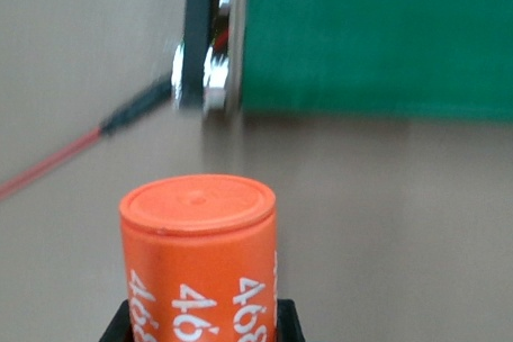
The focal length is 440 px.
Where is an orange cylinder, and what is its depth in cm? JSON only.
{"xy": [199, 232], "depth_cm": 10.8}
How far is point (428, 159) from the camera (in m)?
0.251
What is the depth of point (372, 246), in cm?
25.5
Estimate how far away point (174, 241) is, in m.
0.108
